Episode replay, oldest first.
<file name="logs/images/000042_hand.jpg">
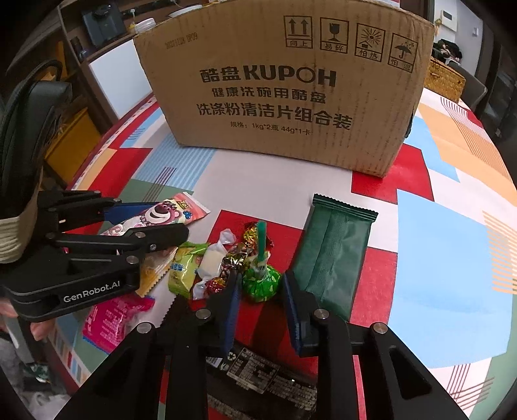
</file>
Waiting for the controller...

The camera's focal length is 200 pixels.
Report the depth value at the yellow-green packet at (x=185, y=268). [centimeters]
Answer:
13.1
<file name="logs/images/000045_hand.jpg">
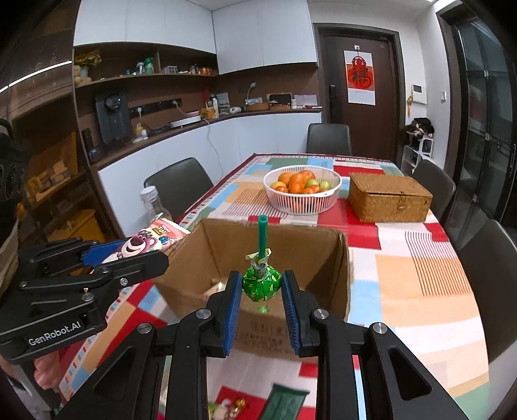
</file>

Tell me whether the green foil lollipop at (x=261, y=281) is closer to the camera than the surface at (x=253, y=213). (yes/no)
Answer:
yes
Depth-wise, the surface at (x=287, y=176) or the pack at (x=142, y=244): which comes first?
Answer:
pack at (x=142, y=244)
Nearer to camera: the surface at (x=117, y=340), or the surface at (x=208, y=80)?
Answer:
surface at (x=117, y=340)
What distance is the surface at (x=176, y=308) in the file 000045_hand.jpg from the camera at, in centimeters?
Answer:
23.5
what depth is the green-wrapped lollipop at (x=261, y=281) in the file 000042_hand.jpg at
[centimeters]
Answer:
11.1
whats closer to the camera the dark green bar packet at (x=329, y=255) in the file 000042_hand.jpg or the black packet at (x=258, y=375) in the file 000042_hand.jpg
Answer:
black packet
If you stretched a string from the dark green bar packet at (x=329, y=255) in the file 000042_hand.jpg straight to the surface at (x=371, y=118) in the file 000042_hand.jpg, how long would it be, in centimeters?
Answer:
10.3
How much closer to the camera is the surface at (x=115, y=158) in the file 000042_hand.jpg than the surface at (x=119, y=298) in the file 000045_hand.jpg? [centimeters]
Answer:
11.2
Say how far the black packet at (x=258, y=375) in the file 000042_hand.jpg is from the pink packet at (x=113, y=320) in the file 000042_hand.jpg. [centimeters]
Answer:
10.8
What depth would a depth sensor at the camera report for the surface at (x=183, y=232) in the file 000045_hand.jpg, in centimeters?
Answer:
14.4
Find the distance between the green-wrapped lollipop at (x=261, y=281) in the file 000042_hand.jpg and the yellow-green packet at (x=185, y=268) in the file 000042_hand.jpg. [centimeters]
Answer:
5.8
